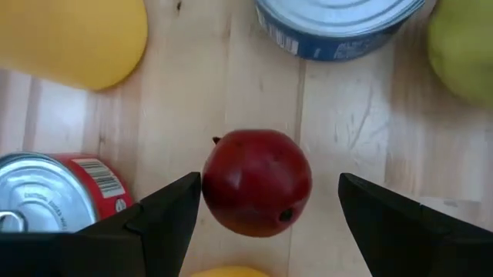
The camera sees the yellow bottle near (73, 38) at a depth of 0.109 m.
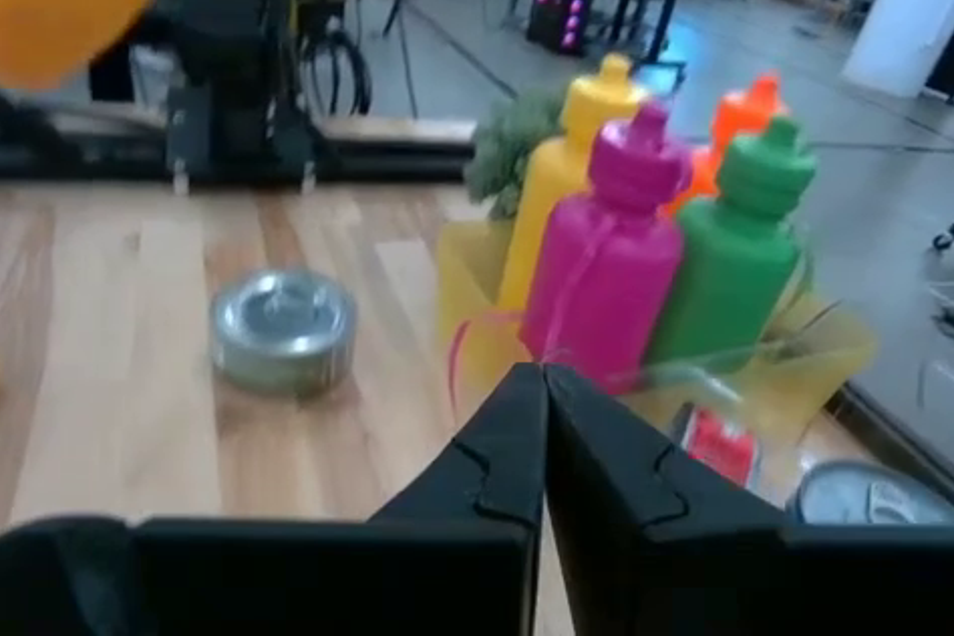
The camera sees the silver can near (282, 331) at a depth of 0.378 m.
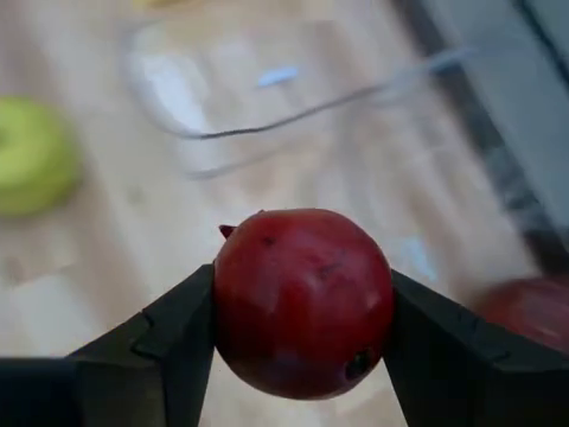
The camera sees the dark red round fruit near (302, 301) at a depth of 0.078 m.
